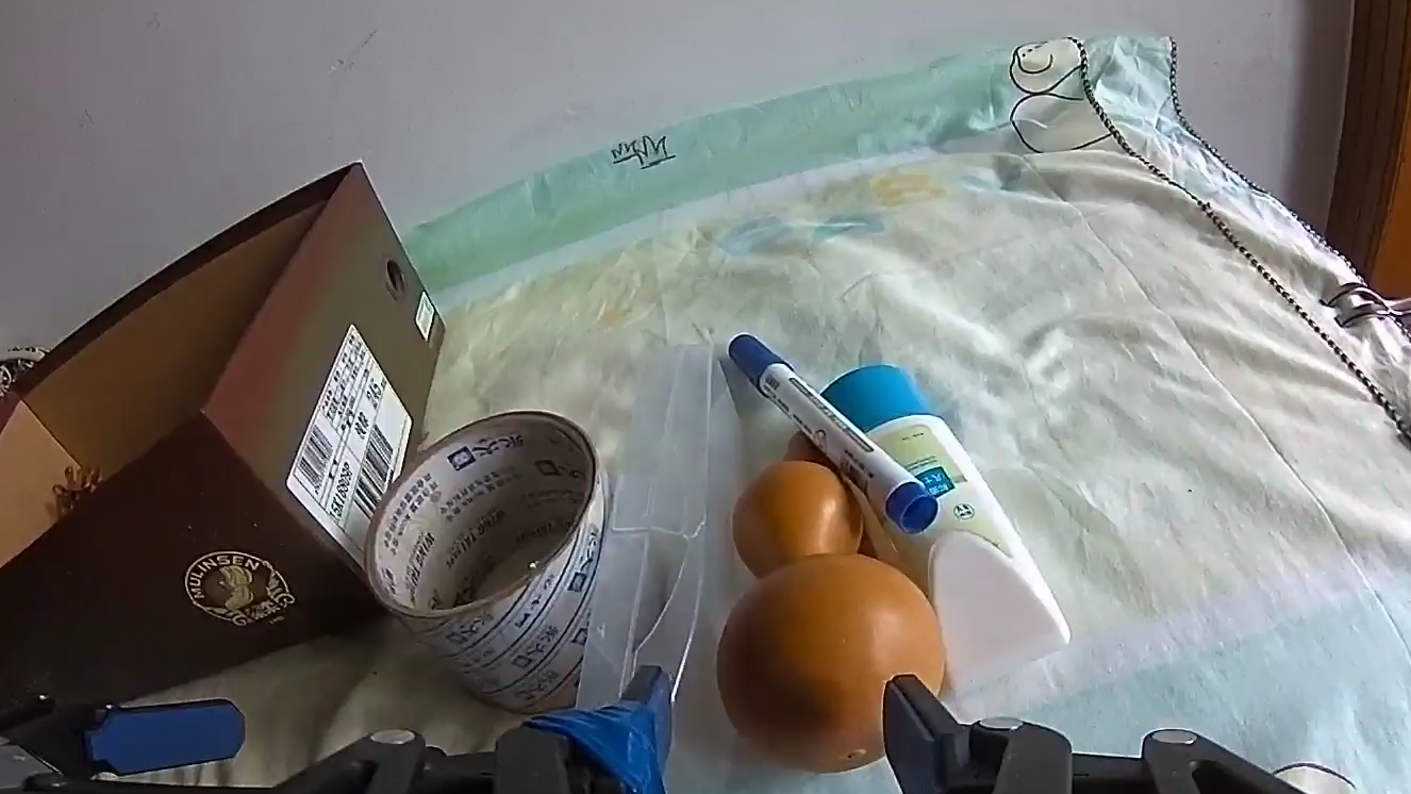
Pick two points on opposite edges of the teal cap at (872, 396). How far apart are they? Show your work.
Physical size: about 3.2 cm
Endpoints: (833, 407), (917, 385)
Size in pixels = sqrt((917 - 833)^2 + (407 - 385)^2) = 87 px
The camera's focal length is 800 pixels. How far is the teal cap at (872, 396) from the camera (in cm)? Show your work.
Distance = focal length * physical size / size in pixels = 800 * 3.2 / 87 = 29.4 cm
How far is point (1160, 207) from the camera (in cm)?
34.2
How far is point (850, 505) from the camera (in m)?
0.238
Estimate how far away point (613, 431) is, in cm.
32.1
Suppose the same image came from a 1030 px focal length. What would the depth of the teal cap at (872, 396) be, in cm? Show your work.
Distance = focal length * physical size / size in pixels = 1030 * 3.2 / 87 = 37.9 cm
